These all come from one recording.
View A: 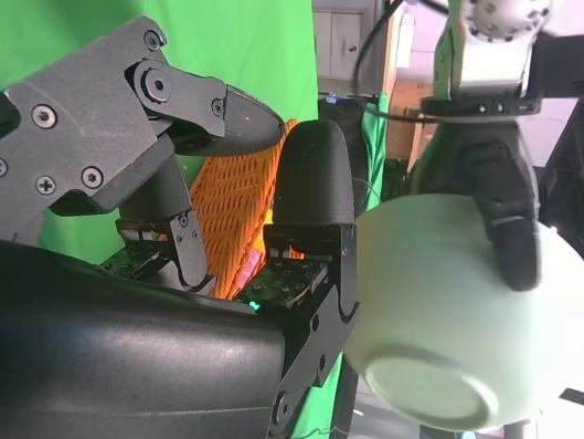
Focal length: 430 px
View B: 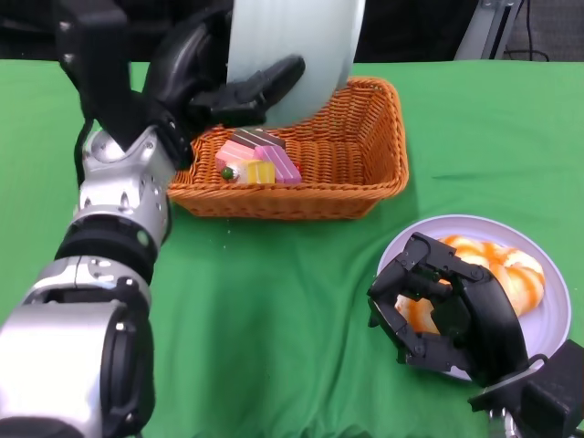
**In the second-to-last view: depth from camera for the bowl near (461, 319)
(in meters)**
Roughly 0.27m.

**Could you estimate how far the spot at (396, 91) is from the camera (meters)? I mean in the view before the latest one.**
Roughly 2.32m.

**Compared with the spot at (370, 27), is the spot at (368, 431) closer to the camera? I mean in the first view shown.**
Yes.

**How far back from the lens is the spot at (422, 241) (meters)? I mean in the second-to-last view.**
Roughly 0.29m.

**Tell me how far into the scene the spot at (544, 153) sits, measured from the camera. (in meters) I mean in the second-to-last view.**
Roughly 2.57m.

